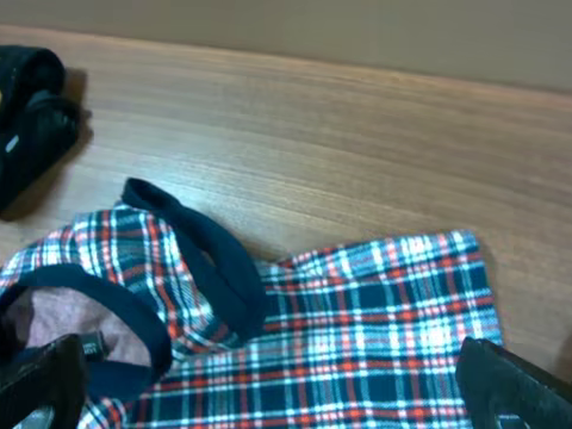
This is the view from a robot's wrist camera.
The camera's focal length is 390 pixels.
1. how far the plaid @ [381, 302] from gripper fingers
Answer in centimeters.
about 22.5 centimeters
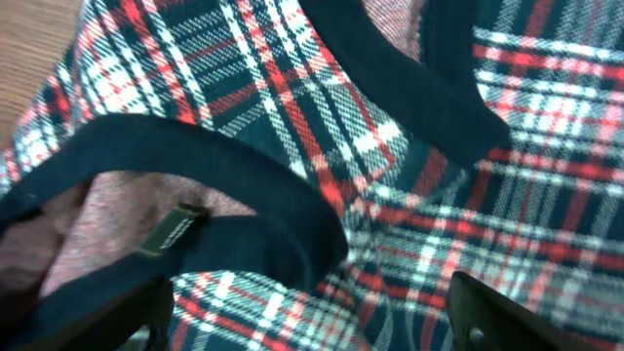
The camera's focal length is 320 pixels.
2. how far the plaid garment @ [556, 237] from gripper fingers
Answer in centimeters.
about 11.9 centimeters
